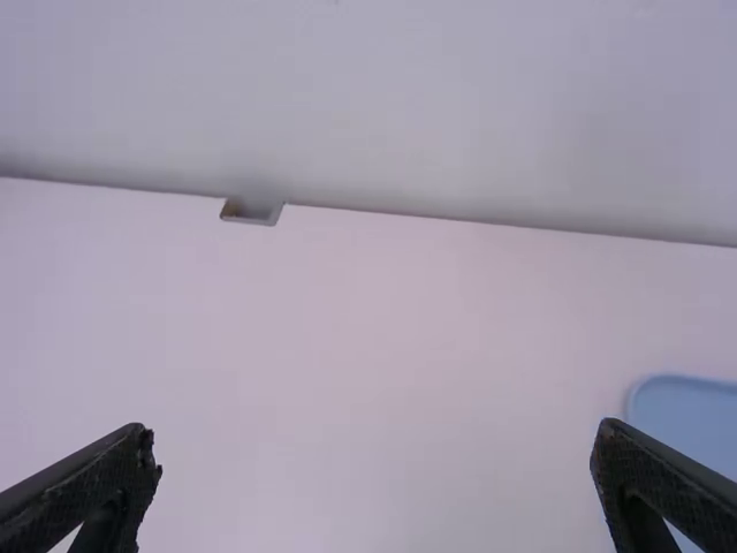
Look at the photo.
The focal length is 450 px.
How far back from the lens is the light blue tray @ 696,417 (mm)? Approx. 328 mm
